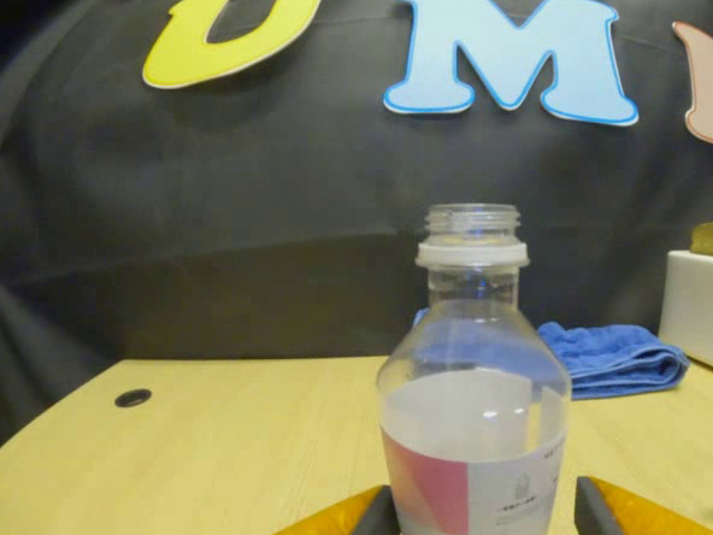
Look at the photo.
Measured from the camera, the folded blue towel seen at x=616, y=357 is 349 mm away.
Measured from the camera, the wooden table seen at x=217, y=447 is 322 mm away.
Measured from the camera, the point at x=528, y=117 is 451 mm away.
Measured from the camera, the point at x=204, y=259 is 539 mm away.
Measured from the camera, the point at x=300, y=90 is 493 mm away.
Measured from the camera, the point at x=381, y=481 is 250 mm away.
